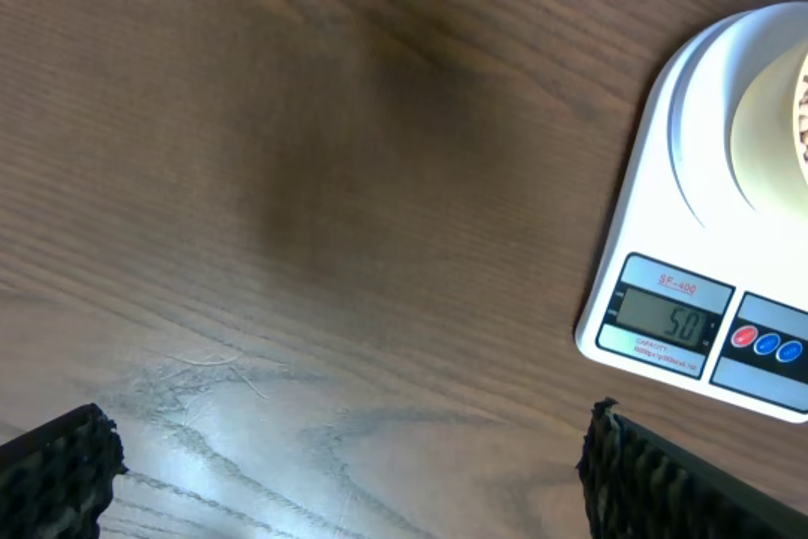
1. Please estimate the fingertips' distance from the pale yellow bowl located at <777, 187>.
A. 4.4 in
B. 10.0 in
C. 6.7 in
B
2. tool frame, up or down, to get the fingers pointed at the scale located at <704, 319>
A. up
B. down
B
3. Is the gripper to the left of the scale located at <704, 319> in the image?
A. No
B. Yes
B
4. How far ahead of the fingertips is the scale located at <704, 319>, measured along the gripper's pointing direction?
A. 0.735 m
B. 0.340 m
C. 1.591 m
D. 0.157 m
D
